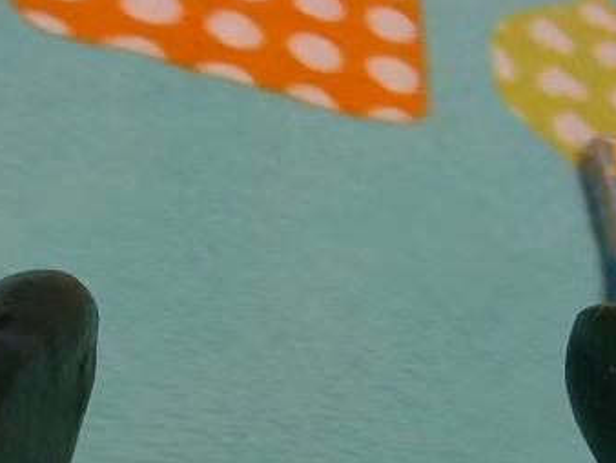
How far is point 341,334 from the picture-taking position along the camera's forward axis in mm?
177

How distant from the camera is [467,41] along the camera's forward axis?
0.27 metres

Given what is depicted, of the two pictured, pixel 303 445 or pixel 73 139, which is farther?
pixel 73 139

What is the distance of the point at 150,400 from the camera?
0.504 feet

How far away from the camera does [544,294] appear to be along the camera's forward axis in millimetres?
203

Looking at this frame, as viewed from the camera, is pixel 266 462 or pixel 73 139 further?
pixel 73 139

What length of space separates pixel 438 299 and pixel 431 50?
108mm

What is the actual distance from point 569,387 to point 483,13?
0.21 meters

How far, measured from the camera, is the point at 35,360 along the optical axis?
75 mm

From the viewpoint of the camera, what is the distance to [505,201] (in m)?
0.22

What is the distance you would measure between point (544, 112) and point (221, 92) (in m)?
0.11

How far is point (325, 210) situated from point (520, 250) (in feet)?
0.19

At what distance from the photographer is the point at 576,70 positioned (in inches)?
11.17

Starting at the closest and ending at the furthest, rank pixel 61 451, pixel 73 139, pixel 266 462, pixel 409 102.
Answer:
pixel 61 451, pixel 266 462, pixel 73 139, pixel 409 102

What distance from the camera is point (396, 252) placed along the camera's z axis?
0.20 m

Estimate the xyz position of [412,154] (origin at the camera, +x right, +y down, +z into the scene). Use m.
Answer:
(0.032, -0.023, 0.226)

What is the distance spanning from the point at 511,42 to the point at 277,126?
0.11 meters

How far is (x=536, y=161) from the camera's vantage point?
9.47 inches

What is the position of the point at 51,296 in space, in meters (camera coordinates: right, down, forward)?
(-0.031, 0.008, 0.088)

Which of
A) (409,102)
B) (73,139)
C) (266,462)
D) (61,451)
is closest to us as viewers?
(61,451)

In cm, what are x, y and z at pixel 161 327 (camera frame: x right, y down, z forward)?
(-3.3, 2.2, 16.5)

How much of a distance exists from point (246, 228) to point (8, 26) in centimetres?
9.0

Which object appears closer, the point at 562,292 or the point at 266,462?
the point at 266,462
